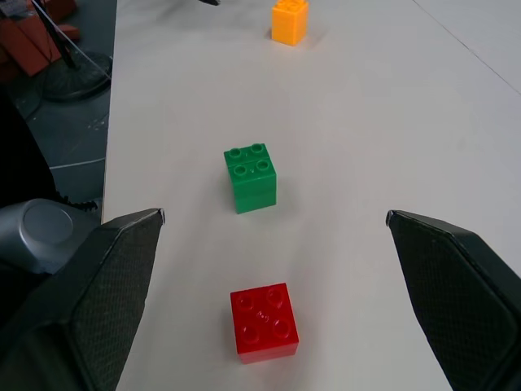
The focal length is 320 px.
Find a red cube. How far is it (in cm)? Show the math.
Pixel: (266, 336)
Endpoints: (234, 329), (293, 317)
Size in pixels = sqrt((293 - 234)^2 + (329 - 317)^2) = 60 px
Real size: about 3.0 cm
Depth = focal length * real size / size in pixels = 320 * 3.0 / 60 = 16.0 cm
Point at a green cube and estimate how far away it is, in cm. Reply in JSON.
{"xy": [250, 167], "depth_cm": 21.4}
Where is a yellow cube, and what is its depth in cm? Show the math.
Pixel: (290, 12)
Endpoints: (272, 20), (306, 23)
Size in pixels = sqrt((306 - 272)^2 + (23 - 20)^2) = 34 px
Real size: about 4.0 cm
Depth = focal length * real size / size in pixels = 320 * 4.0 / 34 = 37.6 cm
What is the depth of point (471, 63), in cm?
33.2
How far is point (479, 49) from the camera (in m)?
0.347
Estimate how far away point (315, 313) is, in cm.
18.9
